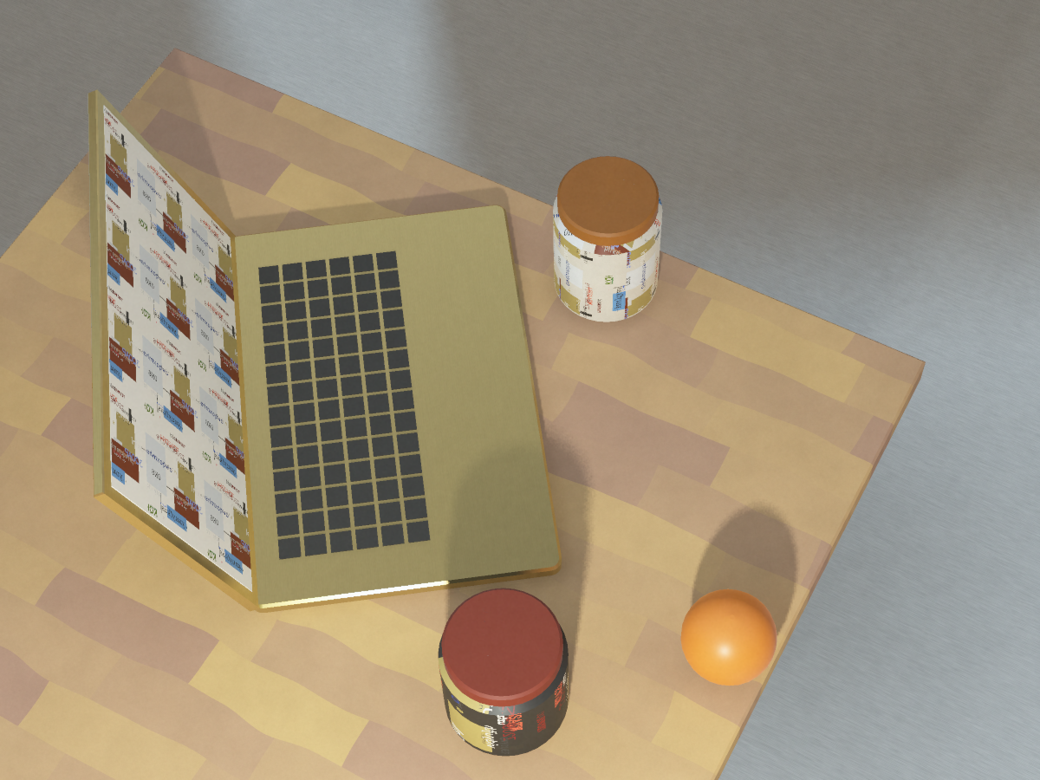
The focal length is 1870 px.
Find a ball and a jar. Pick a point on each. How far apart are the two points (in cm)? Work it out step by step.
Ball: pixel (729, 637), depth ≈ 127.0 cm
Jar: pixel (607, 238), depth ≈ 138.6 cm
Difference in the image plane ≈ 29.1 cm
Depth difference = 138.6 − 127.0 = 11.6 cm
Total distance = √(difference in the image plane² + depth difference²) = √(29.1² + 11.6²) = 31.3 cm
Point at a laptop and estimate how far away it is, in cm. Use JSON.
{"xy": [311, 393], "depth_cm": 144.0}
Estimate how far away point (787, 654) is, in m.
2.073
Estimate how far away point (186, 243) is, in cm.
142.3
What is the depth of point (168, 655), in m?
1.342
